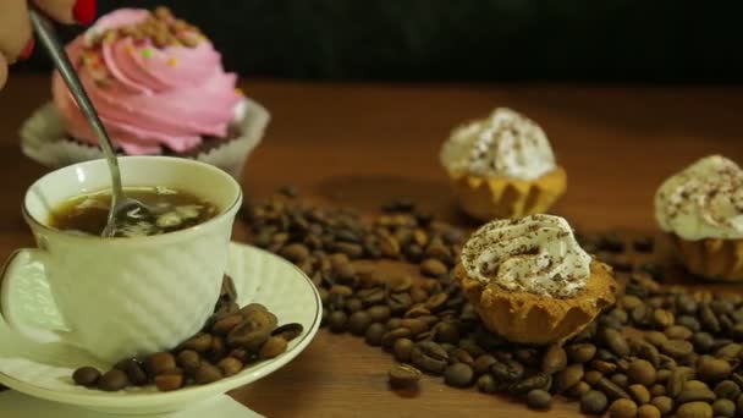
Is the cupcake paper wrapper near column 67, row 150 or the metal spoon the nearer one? the metal spoon
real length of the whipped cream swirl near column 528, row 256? 0.042 m
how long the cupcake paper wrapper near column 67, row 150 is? 0.097 m
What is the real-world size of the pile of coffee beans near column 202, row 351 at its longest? 0.070 m
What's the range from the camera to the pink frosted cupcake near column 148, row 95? 0.588 m
